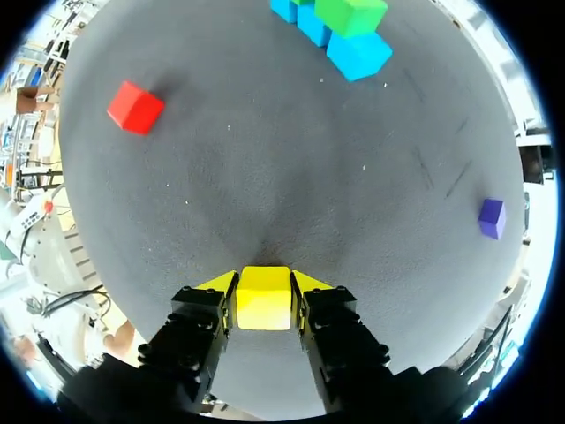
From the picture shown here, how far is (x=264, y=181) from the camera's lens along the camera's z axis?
0.113 m

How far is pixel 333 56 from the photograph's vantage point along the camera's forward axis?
0.090 metres

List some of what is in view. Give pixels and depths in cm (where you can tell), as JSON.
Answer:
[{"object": "yellow cube", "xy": [265, 297], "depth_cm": 8.7}, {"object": "purple cube", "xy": [492, 217]}]

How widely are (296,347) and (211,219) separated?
0.430 feet

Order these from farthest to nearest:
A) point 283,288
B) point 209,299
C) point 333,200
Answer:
point 333,200 > point 283,288 > point 209,299

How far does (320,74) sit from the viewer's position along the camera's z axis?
0.101 metres

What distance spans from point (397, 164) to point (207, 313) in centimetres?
14.0

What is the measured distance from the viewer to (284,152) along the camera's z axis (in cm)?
11.0

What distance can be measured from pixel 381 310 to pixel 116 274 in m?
0.257

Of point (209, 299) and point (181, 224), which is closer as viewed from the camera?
point (209, 299)

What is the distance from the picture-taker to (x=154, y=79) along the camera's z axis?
11.0 cm

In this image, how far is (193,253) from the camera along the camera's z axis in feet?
0.406

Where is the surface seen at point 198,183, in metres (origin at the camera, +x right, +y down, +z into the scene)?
(-0.048, -0.015, 0.117)

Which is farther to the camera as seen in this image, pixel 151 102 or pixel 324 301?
pixel 151 102

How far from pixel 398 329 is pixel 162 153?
0.258 meters

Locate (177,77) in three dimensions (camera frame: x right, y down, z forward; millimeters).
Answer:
(-75, -103, 109)

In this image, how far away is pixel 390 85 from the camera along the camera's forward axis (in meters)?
0.096

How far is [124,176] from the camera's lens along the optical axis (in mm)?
122
